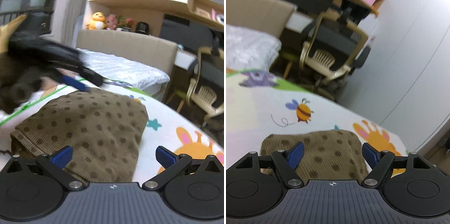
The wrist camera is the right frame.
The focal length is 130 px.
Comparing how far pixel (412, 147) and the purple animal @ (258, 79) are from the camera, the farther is pixel (412, 147).
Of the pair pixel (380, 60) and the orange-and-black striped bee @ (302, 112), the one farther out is pixel (380, 60).
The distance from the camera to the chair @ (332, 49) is 1081 mm.
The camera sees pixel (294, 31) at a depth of 1038 mm.
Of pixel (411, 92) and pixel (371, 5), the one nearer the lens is pixel (411, 92).
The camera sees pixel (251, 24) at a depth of 703 mm.
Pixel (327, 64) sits 1066 mm from the camera.
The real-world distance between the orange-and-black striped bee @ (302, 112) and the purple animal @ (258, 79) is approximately 162 mm.
